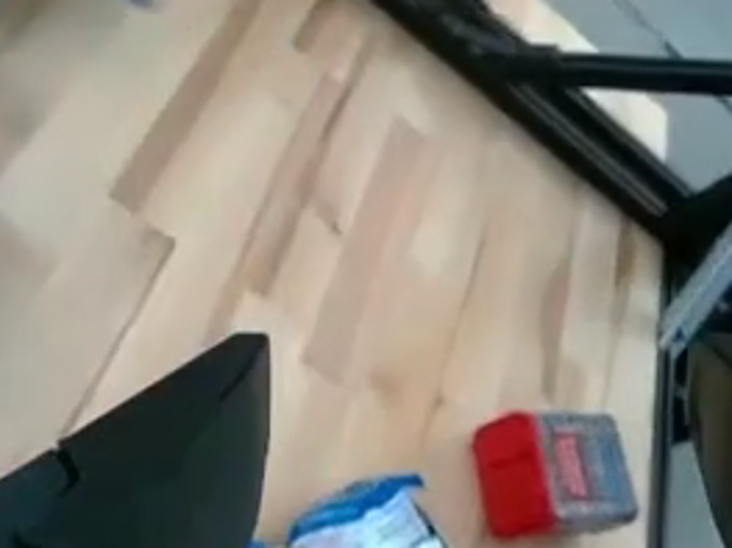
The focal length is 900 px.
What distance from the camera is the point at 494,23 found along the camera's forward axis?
0.711 meters

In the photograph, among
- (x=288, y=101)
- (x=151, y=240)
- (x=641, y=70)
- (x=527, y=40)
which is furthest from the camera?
(x=527, y=40)

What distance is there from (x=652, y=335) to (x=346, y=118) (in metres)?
0.301

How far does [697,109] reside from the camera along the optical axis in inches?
117.64

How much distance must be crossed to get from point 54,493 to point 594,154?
70.2 centimetres

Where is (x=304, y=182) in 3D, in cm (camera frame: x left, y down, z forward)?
(3.6, -5.6, 54.2)

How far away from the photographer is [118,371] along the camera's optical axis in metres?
0.423

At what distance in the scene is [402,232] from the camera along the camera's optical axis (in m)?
0.574

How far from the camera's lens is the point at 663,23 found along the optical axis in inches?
121.75

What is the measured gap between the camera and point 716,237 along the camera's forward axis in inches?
28.84

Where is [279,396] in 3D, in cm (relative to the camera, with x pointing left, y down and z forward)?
(4.4, 6.2, 46.9)

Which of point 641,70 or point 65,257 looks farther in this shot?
point 641,70

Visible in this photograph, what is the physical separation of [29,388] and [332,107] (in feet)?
0.904

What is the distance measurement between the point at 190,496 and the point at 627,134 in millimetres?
742

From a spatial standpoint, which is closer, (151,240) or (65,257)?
(65,257)

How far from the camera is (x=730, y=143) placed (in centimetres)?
302.6

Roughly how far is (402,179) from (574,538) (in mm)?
249

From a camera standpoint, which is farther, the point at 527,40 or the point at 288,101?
the point at 527,40

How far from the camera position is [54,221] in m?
0.434

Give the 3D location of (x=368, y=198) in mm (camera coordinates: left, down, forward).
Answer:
(-2, -48, 570)

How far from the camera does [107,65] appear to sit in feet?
1.605

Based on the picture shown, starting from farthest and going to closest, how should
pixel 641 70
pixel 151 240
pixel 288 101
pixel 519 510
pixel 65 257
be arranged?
pixel 641 70 → pixel 288 101 → pixel 519 510 → pixel 151 240 → pixel 65 257

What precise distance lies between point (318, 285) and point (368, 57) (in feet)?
0.647
